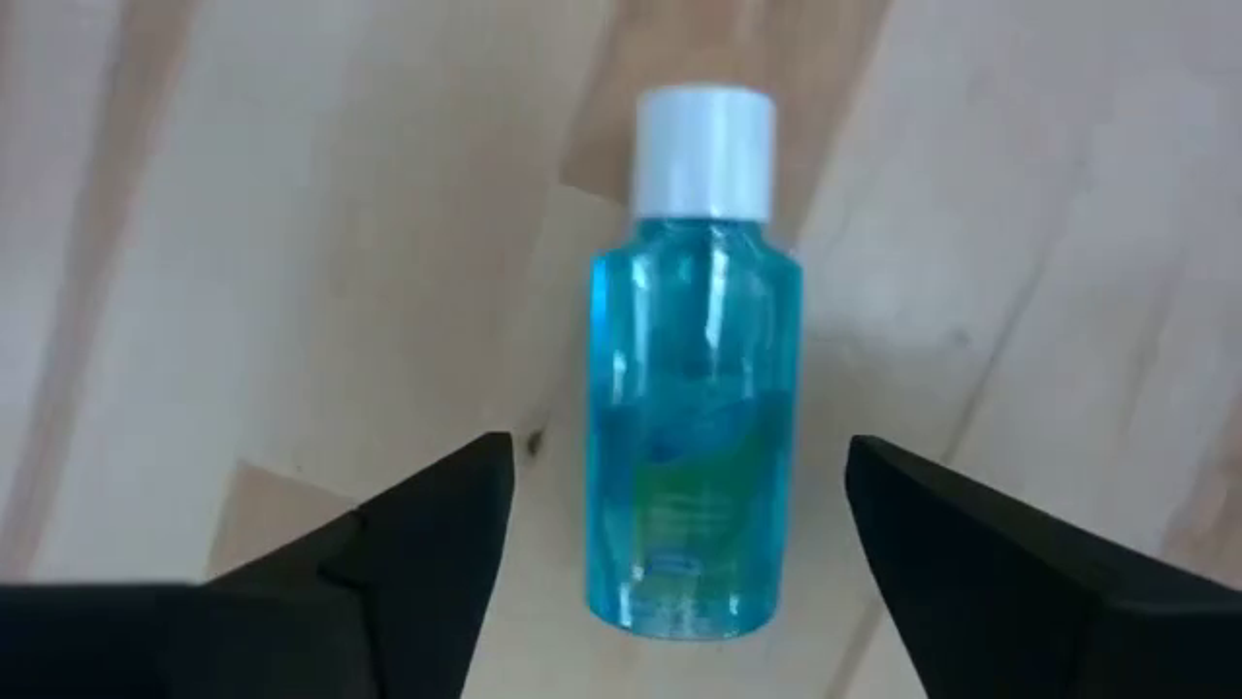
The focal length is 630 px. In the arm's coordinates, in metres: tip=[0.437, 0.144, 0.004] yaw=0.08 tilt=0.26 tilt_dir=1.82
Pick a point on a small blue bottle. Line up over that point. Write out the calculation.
Small blue bottle: at (695, 290)
Going straight down, the gripper lands at: (682, 459)
Offset right in the picture ≈ 0.001 m
Offset up in the picture ≈ 0.029 m
Picture right, in the arm's axes = (cos(yaw), sin(yaw)) = (cos(0.08), sin(0.08)) = (0.997, 0.080)
Picture up, in the arm's axes = (-sin(yaw), cos(yaw)) = (-0.080, 0.997)
Move = offset right · picture right + offset up · picture up = 0.001 · (0.997, 0.080) + 0.029 · (-0.080, 0.997) = (-0.001, 0.029) m
Goal = tip + move = (0.437, 0.144) + (-0.001, 0.029) = (0.436, 0.173) m
Distance to move = √((-0.001)² + 0.029²) = 0.029 m
Lined up before the move (within 0.02 m)? 0.029 ≥ 0.02, so no
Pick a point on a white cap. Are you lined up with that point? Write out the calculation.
White cap: at (705, 138)
Going straight down, the gripper lands at: (682, 459)
Offset right in the picture ≈ 0.002 m
Offset up in the picture ≈ 0.052 m
Picture right, in the arm's axes = (cos(yaw), sin(yaw)) = (cos(0.08), sin(0.08)) = (0.997, 0.080)
Picture up, in the arm's axes = (-sin(yaw), cos(yaw)) = (-0.080, 0.997)
Move = offset right · picture right + offset up · picture up = 0.002 · (0.997, 0.080) + 0.052 · (-0.080, 0.997) = (-0.002, 0.052) m
Goal = tip + move = (0.437, 0.144) + (-0.002, 0.052) = (0.435, 0.196) m
Distance to move = √((-0.002)² + 0.052²) = 0.052 m
Lined up (within 0.02 m)? 0.052 ≥ 0.02, so no
